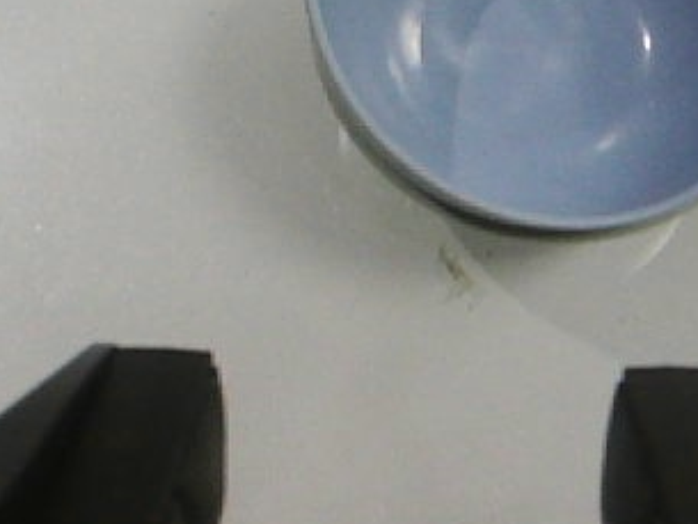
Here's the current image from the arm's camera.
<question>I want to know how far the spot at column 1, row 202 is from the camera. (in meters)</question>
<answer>0.36 meters.</answer>
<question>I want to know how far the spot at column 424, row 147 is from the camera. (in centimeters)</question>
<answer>32 centimeters.</answer>
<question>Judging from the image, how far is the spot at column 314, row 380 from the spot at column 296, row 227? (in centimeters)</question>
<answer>5 centimeters.</answer>
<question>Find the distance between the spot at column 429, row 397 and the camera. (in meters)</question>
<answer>0.34 meters.</answer>
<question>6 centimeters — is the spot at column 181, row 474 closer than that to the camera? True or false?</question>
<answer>False.</answer>
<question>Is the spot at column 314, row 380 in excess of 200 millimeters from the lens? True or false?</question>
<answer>True.</answer>
